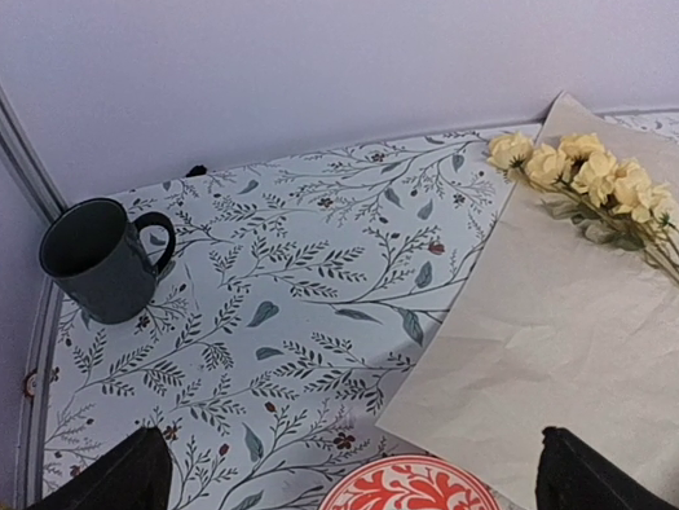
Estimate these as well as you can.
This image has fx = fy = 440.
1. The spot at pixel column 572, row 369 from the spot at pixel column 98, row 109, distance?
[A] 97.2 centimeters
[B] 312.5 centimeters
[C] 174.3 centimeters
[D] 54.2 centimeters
[D] 54.2 centimeters
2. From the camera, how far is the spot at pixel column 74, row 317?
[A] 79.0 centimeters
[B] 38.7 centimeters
[B] 38.7 centimeters
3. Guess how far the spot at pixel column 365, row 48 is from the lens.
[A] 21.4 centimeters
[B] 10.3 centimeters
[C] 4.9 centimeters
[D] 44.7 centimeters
[D] 44.7 centimeters
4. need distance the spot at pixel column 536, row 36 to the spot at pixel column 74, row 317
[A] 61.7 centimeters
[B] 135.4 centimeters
[A] 61.7 centimeters
